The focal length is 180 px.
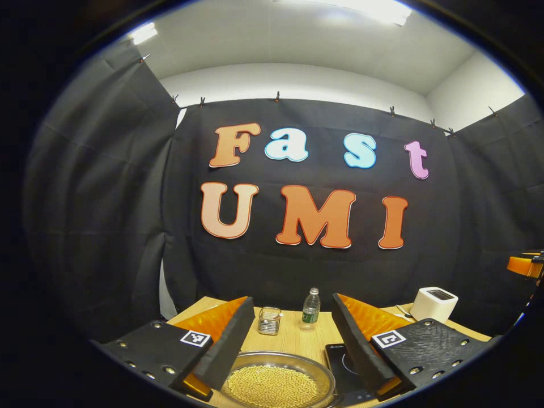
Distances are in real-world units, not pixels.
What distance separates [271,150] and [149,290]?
3.563 feet

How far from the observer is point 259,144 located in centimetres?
90.2

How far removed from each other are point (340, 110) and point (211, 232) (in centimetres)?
105.3

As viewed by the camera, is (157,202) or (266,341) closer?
(266,341)

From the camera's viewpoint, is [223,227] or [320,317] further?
[223,227]

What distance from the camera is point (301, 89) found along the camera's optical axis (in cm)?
104.7

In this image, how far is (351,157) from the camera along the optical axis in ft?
2.703

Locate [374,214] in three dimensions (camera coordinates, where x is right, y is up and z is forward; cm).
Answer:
(49.7, -5.7, 77.9)

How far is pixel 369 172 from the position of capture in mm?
798

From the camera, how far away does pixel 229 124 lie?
36.58 inches

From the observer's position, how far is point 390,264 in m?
0.739

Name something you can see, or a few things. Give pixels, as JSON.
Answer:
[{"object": "water bottle", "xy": [311, 309]}, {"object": "cooktop", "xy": [344, 362]}, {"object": "white toaster", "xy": [433, 303]}, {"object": "pot", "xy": [277, 383]}, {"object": "small wire basket", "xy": [268, 319]}]

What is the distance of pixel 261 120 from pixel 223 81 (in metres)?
0.745

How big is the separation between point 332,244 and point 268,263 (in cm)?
33.2

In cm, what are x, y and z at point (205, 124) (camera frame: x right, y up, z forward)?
(-40.9, 53.5, 94.8)

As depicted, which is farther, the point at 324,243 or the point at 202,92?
the point at 202,92

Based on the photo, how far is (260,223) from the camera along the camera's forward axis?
34.70 inches

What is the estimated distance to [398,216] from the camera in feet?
2.461
